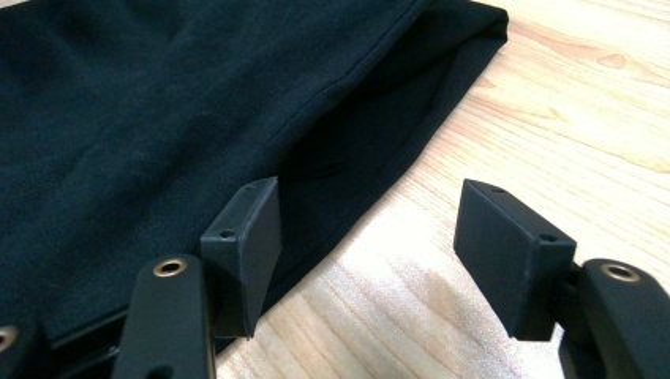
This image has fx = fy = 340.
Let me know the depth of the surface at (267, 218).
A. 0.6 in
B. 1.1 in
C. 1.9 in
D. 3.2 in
D
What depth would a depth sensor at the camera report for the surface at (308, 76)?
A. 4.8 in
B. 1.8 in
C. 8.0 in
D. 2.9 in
A
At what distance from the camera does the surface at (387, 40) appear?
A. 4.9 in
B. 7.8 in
A
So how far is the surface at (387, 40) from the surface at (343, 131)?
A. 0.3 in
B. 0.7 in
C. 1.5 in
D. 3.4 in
C
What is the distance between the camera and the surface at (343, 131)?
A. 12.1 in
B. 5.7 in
B
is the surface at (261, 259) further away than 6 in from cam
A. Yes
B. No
B
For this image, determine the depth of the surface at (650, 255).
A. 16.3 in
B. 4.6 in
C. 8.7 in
B
